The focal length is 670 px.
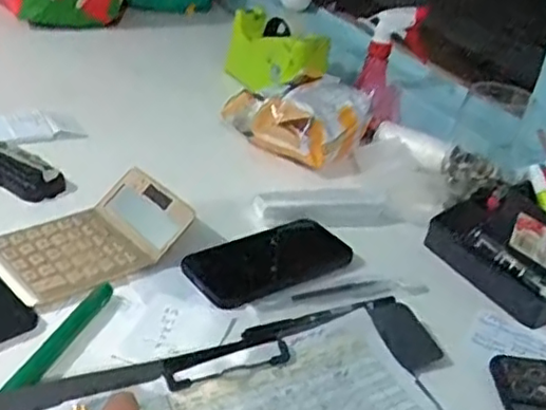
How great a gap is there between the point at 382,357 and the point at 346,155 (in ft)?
1.112

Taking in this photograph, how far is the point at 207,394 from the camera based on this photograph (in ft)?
1.553

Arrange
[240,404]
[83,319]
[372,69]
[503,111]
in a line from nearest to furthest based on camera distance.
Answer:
1. [240,404]
2. [83,319]
3. [503,111]
4. [372,69]

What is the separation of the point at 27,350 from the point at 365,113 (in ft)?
1.684

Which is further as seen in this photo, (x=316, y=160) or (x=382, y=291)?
(x=316, y=160)

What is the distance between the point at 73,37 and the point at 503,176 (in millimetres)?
795

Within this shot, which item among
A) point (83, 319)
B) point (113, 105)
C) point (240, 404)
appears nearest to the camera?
point (240, 404)

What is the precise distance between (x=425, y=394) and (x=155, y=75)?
807 millimetres

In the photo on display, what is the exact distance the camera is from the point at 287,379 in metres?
0.497

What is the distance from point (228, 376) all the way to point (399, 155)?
1.465 ft

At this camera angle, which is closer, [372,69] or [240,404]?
[240,404]

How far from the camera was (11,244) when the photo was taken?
1.939 ft

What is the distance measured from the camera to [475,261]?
0.649m

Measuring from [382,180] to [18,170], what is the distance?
0.439m

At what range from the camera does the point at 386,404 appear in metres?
0.491

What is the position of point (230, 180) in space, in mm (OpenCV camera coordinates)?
(-75, -44, 1191)

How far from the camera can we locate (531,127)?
735 millimetres

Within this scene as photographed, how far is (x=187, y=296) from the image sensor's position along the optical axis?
22.65 inches

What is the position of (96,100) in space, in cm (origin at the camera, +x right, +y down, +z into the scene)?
(-32.5, -19.2, 123.1)

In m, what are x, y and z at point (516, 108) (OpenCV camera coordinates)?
(0.275, -0.109, 0.768)

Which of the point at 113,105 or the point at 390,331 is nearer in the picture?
the point at 390,331

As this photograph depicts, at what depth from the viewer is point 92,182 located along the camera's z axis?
129.4cm

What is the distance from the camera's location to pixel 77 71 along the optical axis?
3.993ft
